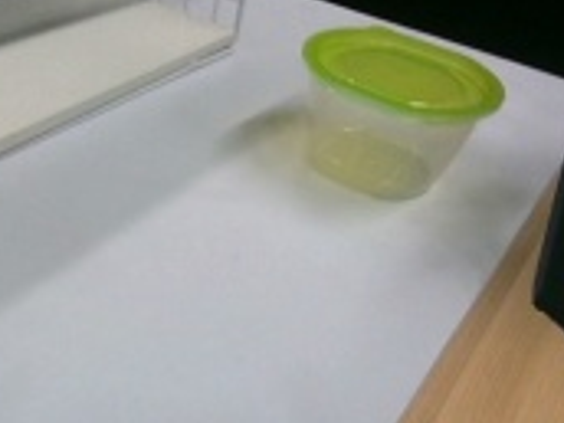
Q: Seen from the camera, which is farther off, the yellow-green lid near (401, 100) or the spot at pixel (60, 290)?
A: The yellow-green lid near (401, 100) is deeper.
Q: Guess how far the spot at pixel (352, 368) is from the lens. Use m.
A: I'd estimate 0.294m.
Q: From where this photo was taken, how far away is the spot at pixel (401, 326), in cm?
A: Roughly 32.2cm.
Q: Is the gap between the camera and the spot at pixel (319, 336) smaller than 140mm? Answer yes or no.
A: no
